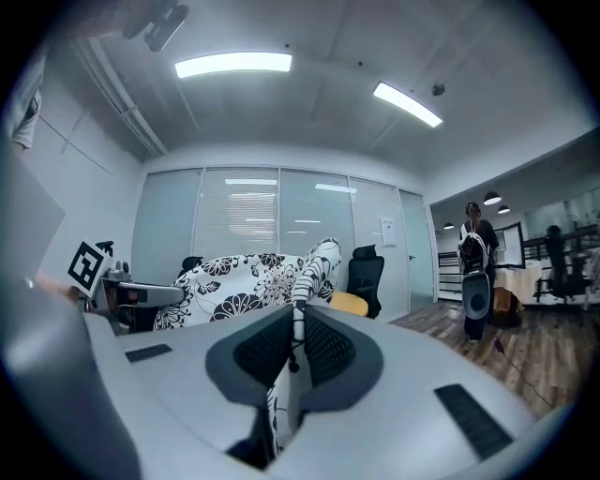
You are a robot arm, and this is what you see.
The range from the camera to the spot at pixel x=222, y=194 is 167.4 cm.
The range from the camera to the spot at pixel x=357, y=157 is 222.4 cm.
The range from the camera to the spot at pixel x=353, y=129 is 230.8 cm.
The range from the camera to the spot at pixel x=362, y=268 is 159.3 cm.
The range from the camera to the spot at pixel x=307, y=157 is 202.2 cm.
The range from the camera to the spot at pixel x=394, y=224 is 212.5 cm.
